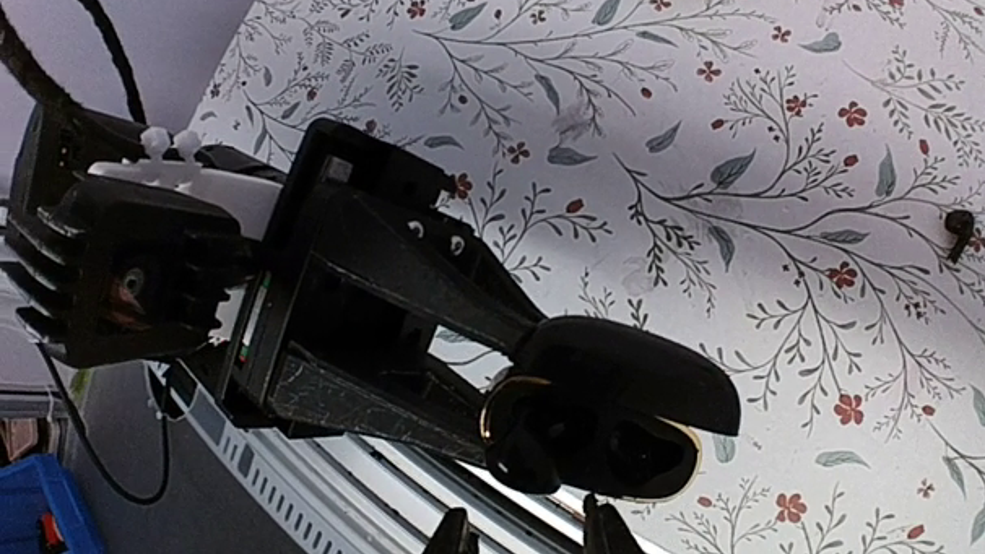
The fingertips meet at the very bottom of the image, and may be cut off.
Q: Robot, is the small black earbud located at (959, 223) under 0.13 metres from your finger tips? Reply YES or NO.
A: NO
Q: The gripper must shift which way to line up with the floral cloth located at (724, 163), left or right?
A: right
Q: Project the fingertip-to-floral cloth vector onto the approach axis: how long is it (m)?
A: 0.235
